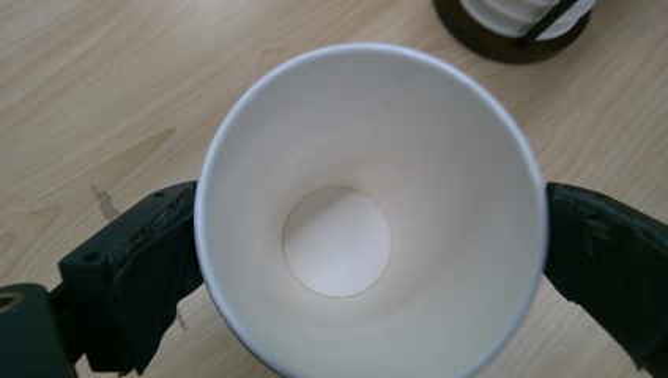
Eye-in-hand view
[request] how far away is pixel 145,287 from the camera in this shot
Answer in centimetres. Round it. Don't use digits.
[reply] Seven centimetres.
[request] Does pixel 552,304 sit beyond the 8 centimetres mark from the camera?
[reply] Yes.
[request] From where this photo was taken, how far away is pixel 616,126 (centimetres)? Round it. Don't use digits.
[reply] Twenty-two centimetres.
[request] How far does the camera sit from pixel 117,241 (centimetres)? Round it. Don't use digits.
[reply] Six centimetres.
[request] Along the viewing direction, how far away is pixel 51,263 (centimetres)? Round it. Don't use digits.
[reply] Seventeen centimetres.
